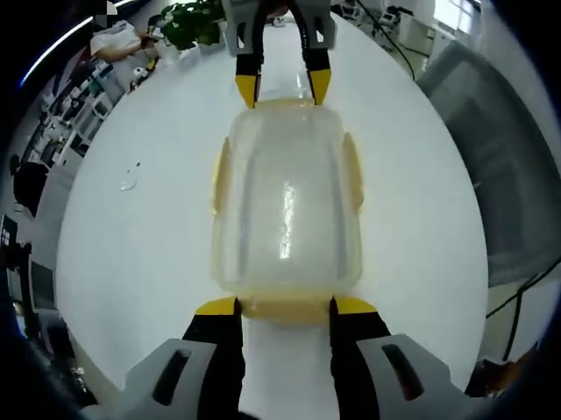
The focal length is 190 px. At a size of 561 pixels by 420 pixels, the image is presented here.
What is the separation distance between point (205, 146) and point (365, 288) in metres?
0.281

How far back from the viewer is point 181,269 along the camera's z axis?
7.50 inches

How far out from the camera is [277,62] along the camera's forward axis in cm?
33.3

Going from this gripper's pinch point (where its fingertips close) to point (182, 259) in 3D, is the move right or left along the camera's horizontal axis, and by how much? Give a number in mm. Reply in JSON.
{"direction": "left", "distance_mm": 121}

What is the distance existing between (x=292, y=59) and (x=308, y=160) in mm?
343

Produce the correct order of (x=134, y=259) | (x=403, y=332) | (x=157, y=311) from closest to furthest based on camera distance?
1. (x=403, y=332)
2. (x=157, y=311)
3. (x=134, y=259)

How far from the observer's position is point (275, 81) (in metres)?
0.296

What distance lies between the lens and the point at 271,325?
16.0 centimetres

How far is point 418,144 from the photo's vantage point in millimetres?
210

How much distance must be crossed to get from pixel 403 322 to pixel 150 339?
0.319 m

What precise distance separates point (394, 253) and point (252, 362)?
0.190m

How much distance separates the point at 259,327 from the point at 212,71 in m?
0.563

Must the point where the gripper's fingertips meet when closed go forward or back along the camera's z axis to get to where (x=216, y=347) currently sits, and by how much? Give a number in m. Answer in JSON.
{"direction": "back", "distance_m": 0.070}

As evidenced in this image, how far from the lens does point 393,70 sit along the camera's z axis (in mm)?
289

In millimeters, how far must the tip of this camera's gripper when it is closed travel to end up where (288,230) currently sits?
47

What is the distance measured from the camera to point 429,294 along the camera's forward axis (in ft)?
0.473

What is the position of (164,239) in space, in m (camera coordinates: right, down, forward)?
(-0.160, 0.038, 0.208)

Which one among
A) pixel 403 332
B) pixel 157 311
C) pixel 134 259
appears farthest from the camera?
pixel 134 259

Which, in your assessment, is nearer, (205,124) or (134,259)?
(134,259)

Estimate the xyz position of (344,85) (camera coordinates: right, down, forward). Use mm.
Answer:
(110, -230, 271)

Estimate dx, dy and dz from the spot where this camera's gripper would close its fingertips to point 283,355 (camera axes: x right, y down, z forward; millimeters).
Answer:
(1, 96, 22)

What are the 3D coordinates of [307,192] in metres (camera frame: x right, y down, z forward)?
(0.020, -0.017, 0.166)

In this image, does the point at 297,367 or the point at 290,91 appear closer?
the point at 297,367

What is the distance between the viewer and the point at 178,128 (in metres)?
0.287

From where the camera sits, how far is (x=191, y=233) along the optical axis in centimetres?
20.5

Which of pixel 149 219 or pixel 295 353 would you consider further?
pixel 149 219

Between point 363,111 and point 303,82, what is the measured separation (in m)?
0.128
